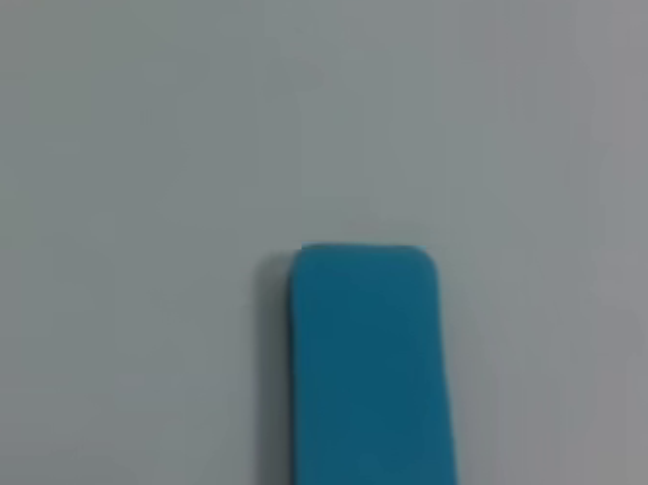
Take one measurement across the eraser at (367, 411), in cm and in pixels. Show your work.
Physical size ≈ 4.7 cm
Edge pixels: (291, 413), (450, 410)
Apparent size = √((450 - 291)² + (413 - 410)²) = 159 px
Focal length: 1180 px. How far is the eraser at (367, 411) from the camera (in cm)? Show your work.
Depth = focal length · physical size / apparent size = 1180 · 4.7 / 159 = 34.9 cm
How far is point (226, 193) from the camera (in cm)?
41.4
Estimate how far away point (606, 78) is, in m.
0.460
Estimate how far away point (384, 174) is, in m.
0.425
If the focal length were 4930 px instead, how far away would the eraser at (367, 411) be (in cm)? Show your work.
Depth = focal length · physical size / apparent size = 4930 · 4.7 / 159 = 145.7 cm
